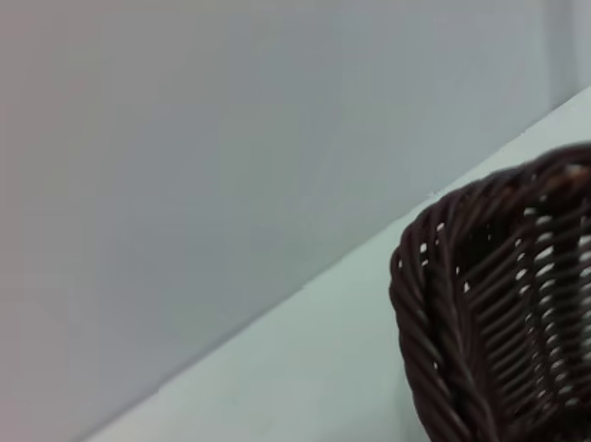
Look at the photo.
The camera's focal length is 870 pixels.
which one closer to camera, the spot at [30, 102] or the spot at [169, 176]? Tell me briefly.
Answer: The spot at [30, 102] is closest.
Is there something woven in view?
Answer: Yes, there is a woven object in view.
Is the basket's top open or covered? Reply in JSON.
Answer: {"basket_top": "open"}
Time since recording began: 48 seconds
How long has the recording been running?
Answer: The recording has been running for 48 seconds.
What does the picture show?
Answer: A dark brown woven basket sits at the right edge of the view, on a white surface beside a plain grey area.
